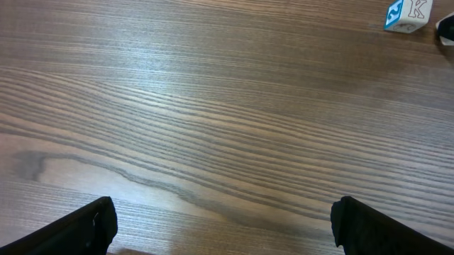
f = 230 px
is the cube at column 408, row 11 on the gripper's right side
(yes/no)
Yes.
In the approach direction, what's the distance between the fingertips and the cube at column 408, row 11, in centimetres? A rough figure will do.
Approximately 21 cm.
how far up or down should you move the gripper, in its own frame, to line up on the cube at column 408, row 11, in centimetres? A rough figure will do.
8 cm up.
